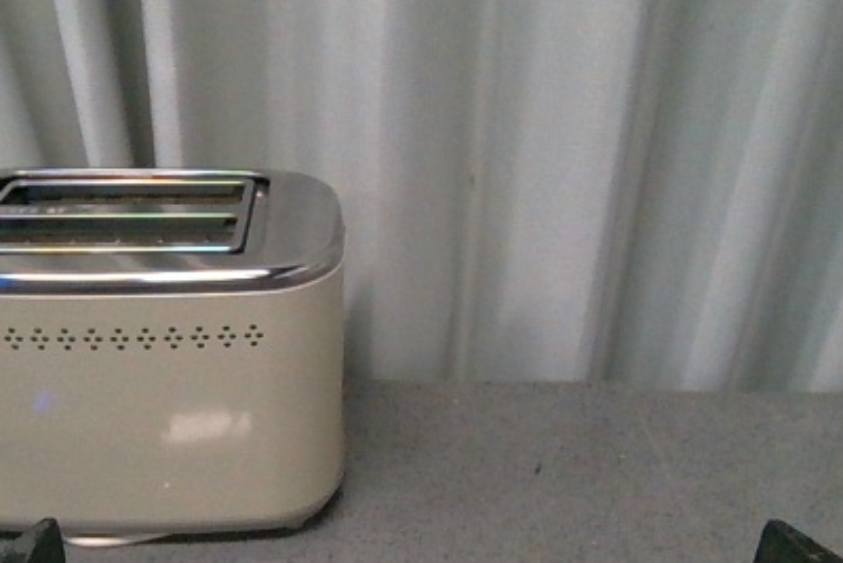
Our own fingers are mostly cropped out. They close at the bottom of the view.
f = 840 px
<question>Along the gripper's pointing direction, would the toaster lie beyond a 40 cm advance? Format: JSON</question>
<answer>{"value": false}</answer>
<question>For the toaster, what's the left/right correction for the gripper? I need it in centimetres. Format: JSON Count left as positive.</question>
<answer>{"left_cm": 11.4}</answer>
